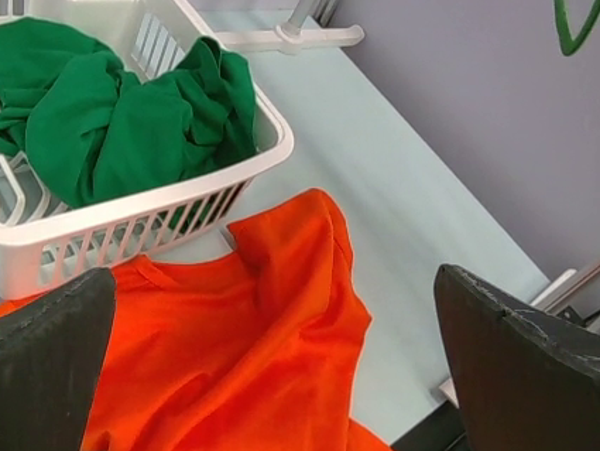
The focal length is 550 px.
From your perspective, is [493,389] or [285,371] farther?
[285,371]

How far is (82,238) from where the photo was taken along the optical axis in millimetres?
441

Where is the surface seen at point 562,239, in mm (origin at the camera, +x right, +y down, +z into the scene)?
(411, 22, 876)

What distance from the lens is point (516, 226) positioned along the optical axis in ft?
3.043

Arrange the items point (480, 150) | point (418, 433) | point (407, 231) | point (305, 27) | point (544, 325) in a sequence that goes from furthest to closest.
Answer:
point (305, 27) > point (480, 150) > point (407, 231) > point (418, 433) > point (544, 325)

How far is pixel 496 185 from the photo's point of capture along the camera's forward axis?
3.067 feet

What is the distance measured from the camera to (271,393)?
51.0cm

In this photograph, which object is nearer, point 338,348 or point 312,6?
point 338,348

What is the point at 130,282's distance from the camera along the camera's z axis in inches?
20.62

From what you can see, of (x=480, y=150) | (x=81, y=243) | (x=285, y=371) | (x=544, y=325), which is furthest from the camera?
(x=480, y=150)

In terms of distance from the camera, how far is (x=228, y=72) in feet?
1.856

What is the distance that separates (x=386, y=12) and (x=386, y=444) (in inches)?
29.89

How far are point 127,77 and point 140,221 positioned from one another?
0.209 meters

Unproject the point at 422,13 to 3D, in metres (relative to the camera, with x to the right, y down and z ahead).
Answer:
(0.212, -0.367, 0.951)

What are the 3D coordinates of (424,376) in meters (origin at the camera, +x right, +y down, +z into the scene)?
(0.140, 0.171, 0.633)

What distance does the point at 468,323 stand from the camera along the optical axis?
12.7cm

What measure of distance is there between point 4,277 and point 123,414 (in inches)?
5.77

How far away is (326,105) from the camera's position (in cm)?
89.1

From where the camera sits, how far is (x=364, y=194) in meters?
0.791

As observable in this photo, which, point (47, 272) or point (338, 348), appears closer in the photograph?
point (47, 272)

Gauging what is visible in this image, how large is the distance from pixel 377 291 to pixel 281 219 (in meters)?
0.159

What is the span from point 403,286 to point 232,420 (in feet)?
1.044

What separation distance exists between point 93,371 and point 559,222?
870 mm
